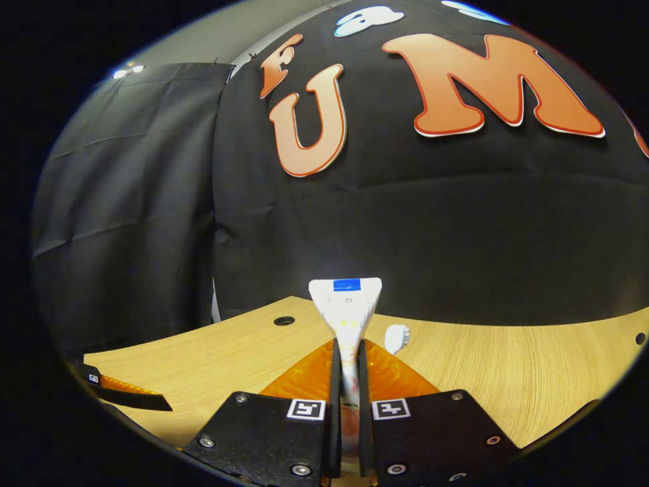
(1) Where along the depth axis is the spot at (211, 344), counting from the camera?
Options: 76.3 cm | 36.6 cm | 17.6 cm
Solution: 36.6 cm
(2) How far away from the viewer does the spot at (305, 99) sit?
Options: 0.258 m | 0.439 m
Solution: 0.439 m
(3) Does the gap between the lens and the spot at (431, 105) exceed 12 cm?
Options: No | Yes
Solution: Yes
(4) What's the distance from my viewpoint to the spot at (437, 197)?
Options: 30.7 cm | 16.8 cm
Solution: 30.7 cm
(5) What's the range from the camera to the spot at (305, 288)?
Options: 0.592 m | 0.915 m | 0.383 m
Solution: 0.592 m
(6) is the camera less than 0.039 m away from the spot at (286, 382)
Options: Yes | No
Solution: No
